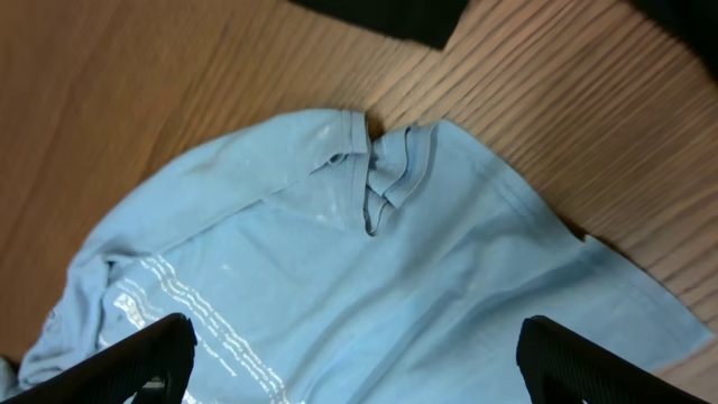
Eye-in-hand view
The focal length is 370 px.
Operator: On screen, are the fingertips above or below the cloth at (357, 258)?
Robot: Below.
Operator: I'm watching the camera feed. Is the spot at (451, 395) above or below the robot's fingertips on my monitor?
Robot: Below.
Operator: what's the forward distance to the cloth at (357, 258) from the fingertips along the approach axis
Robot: Roughly 150 millimeters.
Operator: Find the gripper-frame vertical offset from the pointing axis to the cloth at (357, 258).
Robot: 76 millimeters down.
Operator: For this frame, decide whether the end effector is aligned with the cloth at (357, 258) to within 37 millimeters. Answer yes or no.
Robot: No.
